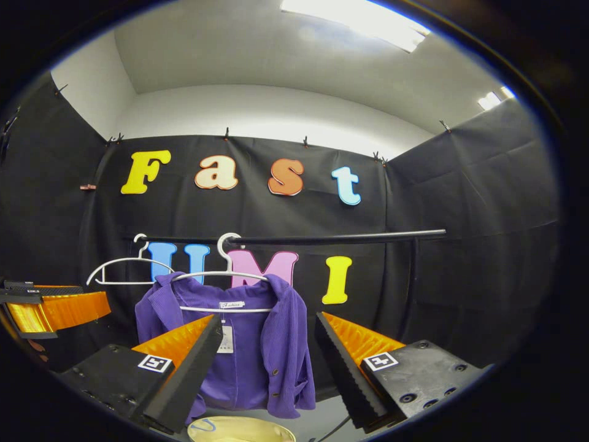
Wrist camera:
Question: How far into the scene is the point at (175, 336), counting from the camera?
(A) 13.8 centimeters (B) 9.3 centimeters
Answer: (B)

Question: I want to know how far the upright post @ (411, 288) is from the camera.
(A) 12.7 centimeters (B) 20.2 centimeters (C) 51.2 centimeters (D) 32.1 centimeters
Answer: (D)

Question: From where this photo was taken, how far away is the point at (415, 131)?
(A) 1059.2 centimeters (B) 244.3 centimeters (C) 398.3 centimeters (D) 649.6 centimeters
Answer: (B)

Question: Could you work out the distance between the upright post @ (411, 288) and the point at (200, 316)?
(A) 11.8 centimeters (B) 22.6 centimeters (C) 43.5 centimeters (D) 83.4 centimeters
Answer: (C)

